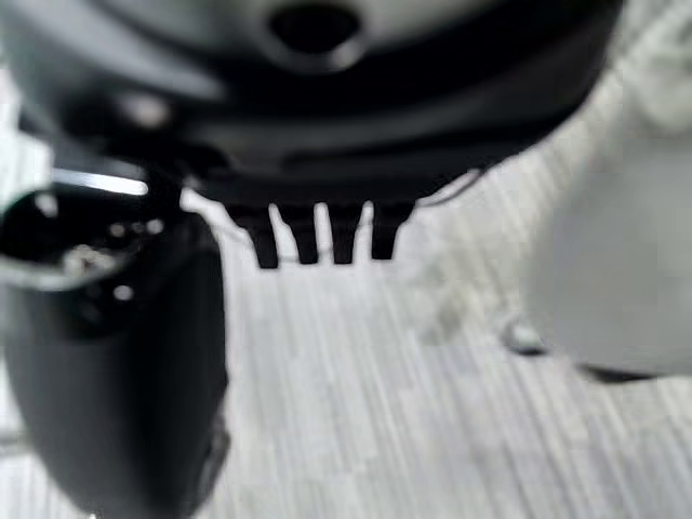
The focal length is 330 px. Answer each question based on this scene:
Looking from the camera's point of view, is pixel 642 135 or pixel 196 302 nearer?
pixel 196 302

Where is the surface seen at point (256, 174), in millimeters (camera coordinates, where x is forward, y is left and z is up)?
(67, 18, 20)

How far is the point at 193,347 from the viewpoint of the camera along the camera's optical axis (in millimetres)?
82

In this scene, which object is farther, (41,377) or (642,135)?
(642,135)

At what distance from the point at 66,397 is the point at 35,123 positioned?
0.056 m

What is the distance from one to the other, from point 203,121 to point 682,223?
0.209 m

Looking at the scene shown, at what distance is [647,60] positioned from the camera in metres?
0.139

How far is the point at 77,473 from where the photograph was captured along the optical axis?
0.081m

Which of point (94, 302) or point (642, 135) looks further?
point (642, 135)

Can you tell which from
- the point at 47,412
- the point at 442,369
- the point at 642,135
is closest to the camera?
the point at 47,412

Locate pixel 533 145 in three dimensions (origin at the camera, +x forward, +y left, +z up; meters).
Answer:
(0.069, -0.040, 0.026)

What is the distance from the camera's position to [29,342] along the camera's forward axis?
0.069 m

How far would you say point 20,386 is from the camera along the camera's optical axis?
0.084m

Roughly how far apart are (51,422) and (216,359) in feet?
0.121

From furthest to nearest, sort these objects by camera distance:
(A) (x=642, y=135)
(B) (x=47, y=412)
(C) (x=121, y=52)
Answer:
(A) (x=642, y=135) > (B) (x=47, y=412) > (C) (x=121, y=52)

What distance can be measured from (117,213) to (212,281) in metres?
0.025

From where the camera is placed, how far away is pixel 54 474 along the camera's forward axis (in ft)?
0.268

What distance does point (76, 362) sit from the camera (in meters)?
0.065

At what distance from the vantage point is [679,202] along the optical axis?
15.0 centimetres

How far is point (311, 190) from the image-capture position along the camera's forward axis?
2.95 inches

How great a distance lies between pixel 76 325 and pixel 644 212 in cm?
22.8

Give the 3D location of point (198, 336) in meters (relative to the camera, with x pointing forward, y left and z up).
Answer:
(0.083, 0.037, -0.017)
